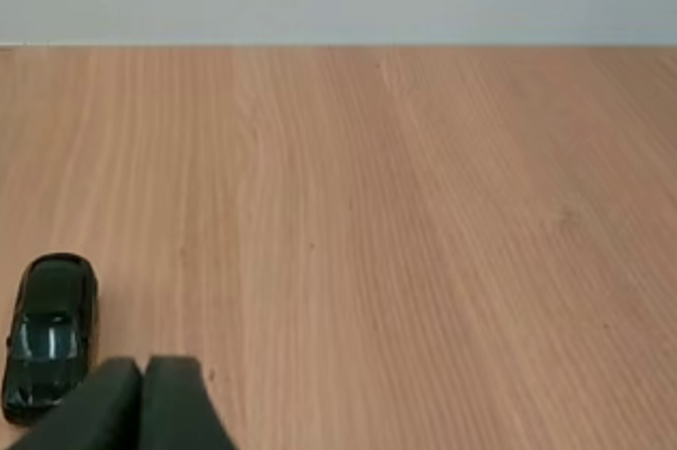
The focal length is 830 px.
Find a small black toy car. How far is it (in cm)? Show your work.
Position in the image: (58, 288)
Edge pixels: (11, 333), (91, 347)
Apparent span = √((91 − 11)² + (347 − 333)²) = 81 px
Actual span ≈ 2.7 cm
Distance = focal length × actual span / apparent span = 830 × 2.7 / 81 = 27.7 cm
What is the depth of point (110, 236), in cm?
34.6
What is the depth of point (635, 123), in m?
0.43
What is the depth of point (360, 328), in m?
0.30
